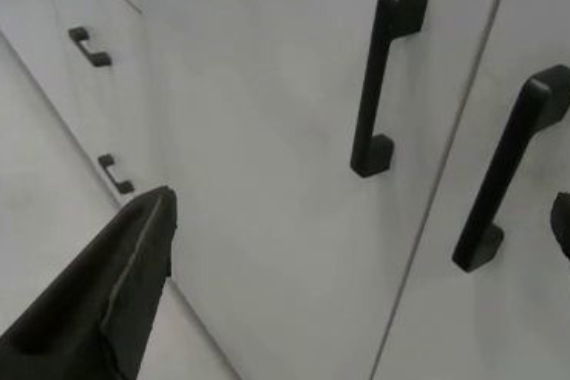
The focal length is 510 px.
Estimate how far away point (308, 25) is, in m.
0.321
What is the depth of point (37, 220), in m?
1.049
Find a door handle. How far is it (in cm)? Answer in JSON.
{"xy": [546, 95], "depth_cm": 18.8}
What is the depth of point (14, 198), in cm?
108.7
